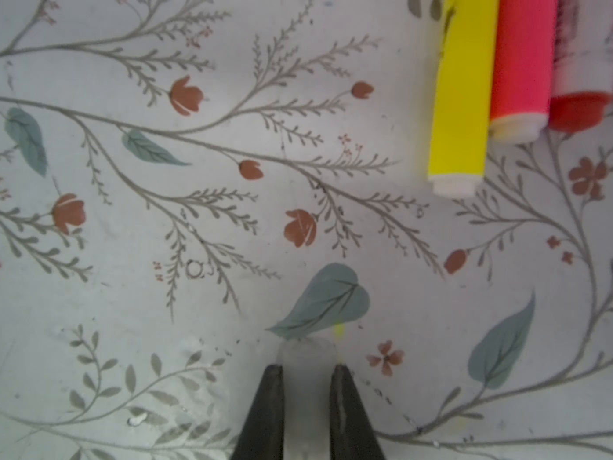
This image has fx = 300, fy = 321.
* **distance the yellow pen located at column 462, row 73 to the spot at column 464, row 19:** 1.5 cm
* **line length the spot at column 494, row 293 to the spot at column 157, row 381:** 11.6 cm
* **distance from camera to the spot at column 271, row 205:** 9.8 cm
